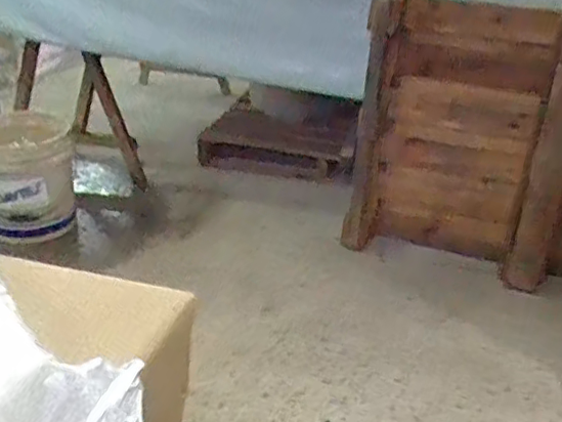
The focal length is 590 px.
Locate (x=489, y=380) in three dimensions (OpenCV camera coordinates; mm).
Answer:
(495, 402, 1384)

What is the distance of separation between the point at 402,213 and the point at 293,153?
70.6 cm

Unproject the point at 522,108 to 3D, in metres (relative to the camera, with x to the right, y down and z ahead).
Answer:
(0.664, -0.283, 1.598)

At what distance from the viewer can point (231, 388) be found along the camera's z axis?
1.367 m

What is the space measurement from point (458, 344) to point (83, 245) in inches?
44.77

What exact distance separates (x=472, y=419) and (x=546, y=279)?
25.36 inches

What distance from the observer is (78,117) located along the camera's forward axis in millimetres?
2248

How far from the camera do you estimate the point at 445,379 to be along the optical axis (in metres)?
1.378

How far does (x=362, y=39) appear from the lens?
1.590 m

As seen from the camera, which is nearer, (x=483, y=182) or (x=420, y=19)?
(x=420, y=19)

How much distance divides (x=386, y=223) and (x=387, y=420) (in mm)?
771

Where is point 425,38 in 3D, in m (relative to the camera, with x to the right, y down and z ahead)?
(0.400, -0.477, 1.624)

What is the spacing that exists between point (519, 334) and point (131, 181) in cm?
138.9

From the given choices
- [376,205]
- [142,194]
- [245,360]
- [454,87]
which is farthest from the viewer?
[142,194]

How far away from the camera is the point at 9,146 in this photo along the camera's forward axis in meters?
1.646

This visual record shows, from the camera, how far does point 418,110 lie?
1710 millimetres

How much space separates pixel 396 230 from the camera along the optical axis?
1926 millimetres

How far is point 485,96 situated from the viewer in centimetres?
163.0

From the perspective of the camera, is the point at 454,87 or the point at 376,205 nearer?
the point at 454,87

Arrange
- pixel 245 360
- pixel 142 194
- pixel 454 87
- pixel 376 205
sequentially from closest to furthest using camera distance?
1. pixel 245 360
2. pixel 454 87
3. pixel 376 205
4. pixel 142 194

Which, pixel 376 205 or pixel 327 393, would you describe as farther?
pixel 376 205

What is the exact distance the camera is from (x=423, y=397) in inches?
51.81

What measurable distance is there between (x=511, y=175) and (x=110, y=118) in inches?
53.89
